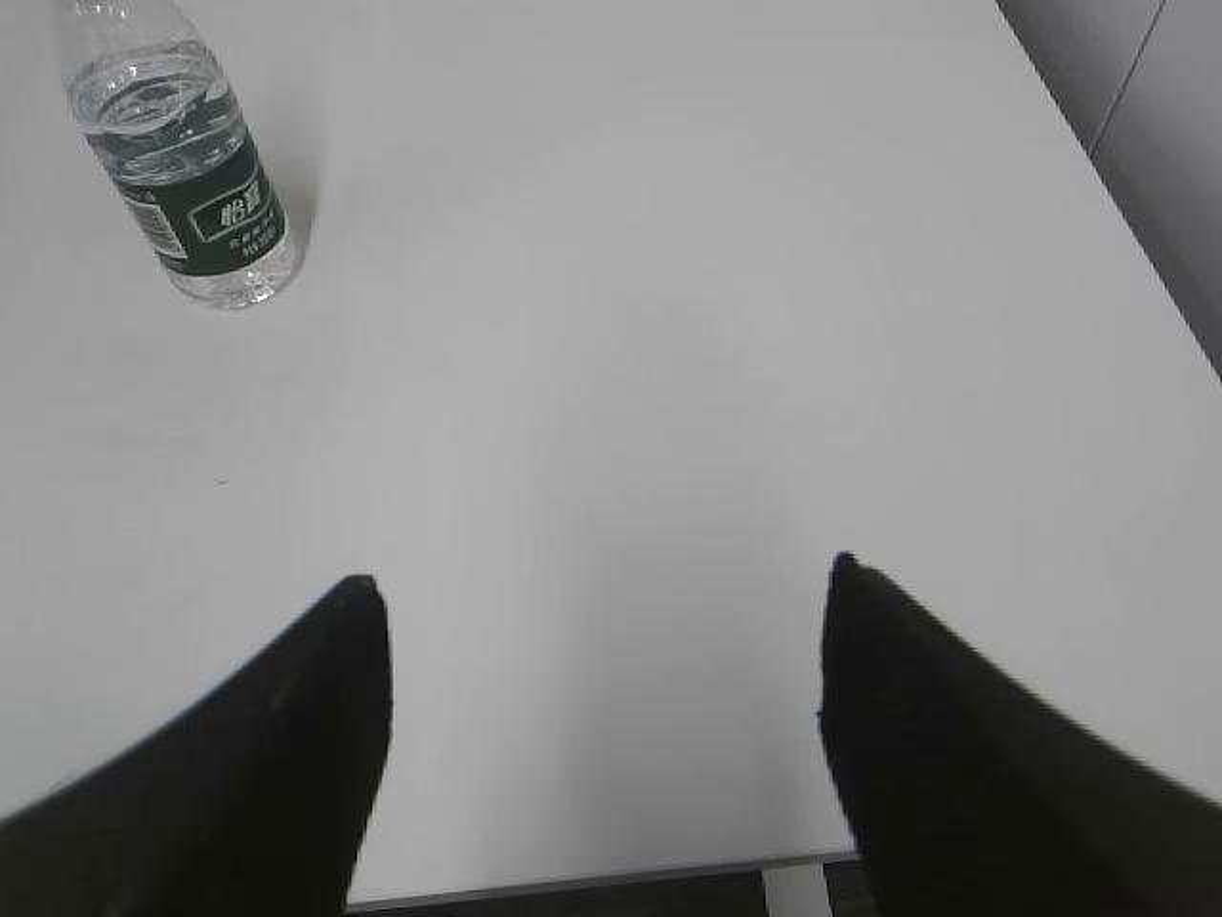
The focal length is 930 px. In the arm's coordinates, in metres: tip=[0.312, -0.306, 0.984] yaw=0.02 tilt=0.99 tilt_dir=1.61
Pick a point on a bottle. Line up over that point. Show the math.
Bottle: at (186, 172)
Where the gripper would land: (615, 863)
Offset right in the picture ~ -0.169 m
Offset up in the picture ~ 0.248 m
Picture right, in the arm's axes = (cos(yaw), sin(yaw)) = (cos(0.02), sin(0.02)) = (1.000, 0.020)
Picture up, in the arm's axes = (-sin(yaw), cos(yaw)) = (-0.020, 1.000)
Move = offset right * picture right + offset up * picture up = -0.169 * (1.000, 0.020) + 0.248 * (-0.020, 1.000) = (-0.174, 0.245) m
New position = tip + move = (0.312, -0.306) + (-0.174, 0.245) = (0.138, -0.061) m
Length of the move = sqrt((-0.174)**2 + 0.245**2) = 0.301 m
Lined up before the move (within 0.02 m)? 0.301 >= 0.02, so no
